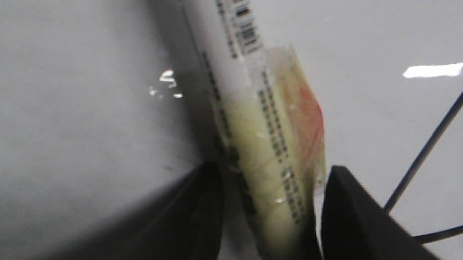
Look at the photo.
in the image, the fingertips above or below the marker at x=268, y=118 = below
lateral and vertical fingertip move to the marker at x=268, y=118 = left by 0.1 centimeters and up by 2.5 centimeters
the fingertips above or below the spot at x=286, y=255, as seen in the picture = above
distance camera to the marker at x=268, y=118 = 10.4 centimeters
